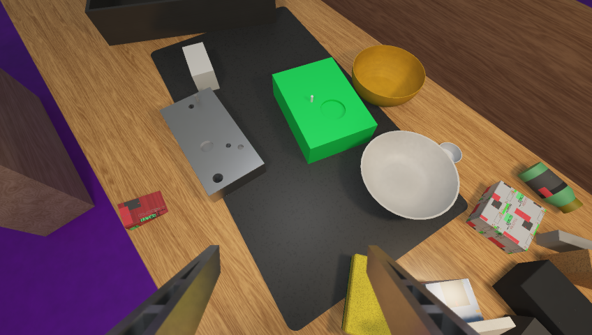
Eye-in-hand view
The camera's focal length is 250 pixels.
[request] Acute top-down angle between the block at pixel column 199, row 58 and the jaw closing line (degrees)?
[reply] 67
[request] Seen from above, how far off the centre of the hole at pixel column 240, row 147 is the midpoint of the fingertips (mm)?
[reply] 241
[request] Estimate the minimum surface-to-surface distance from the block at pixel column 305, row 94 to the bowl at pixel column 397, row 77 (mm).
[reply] 17
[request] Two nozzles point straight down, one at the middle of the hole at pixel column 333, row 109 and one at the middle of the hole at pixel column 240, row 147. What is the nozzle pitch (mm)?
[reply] 183
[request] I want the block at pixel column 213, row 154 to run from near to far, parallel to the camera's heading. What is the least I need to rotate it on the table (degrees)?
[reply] 37
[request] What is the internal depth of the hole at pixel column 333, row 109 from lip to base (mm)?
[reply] 5
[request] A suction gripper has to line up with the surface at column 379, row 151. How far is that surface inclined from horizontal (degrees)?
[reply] 47
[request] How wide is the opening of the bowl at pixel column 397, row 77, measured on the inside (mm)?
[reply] 145
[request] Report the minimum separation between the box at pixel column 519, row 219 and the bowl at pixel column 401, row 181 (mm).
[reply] 46
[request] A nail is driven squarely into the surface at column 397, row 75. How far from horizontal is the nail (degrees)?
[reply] 47
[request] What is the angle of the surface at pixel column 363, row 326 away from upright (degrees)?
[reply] 90
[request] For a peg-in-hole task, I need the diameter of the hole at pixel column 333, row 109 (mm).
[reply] 47
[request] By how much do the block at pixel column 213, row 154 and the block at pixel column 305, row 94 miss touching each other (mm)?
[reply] 80
